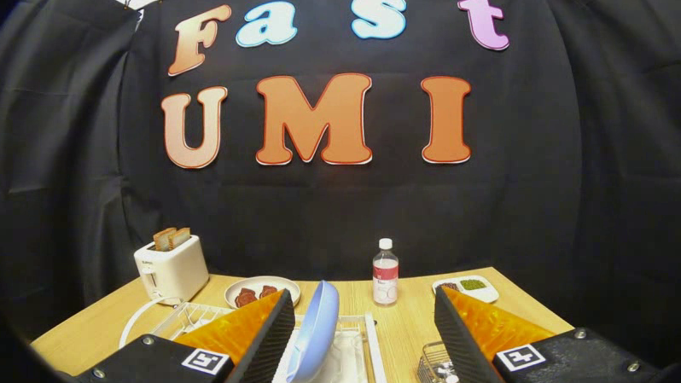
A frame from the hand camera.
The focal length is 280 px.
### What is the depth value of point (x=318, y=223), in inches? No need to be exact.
33 in

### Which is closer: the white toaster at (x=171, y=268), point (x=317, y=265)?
the white toaster at (x=171, y=268)

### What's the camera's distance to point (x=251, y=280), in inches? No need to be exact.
28 in

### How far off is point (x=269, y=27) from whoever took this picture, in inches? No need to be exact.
30 in

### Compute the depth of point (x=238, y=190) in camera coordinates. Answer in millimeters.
833 mm

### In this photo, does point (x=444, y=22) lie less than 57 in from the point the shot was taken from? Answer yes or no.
yes

